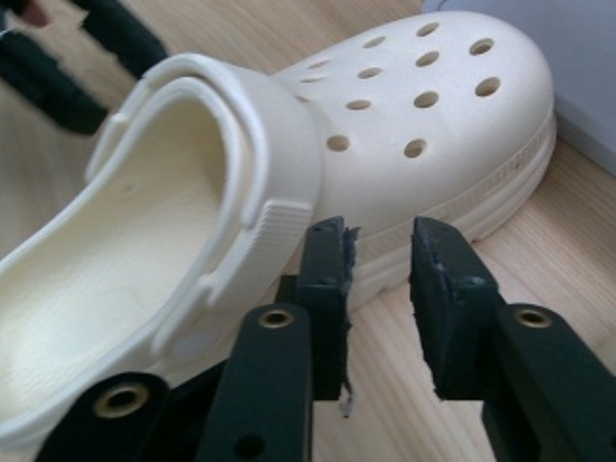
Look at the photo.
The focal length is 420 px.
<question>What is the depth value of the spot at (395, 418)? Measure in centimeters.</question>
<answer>15.9 cm</answer>
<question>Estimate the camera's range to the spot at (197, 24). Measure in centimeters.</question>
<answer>31.0 cm</answer>
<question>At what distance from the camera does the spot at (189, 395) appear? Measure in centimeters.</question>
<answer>6.4 cm</answer>
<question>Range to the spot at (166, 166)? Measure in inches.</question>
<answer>6.5 in</answer>
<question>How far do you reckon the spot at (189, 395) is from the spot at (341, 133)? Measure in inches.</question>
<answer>3.9 in</answer>
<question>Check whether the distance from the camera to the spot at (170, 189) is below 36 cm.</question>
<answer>Yep</answer>
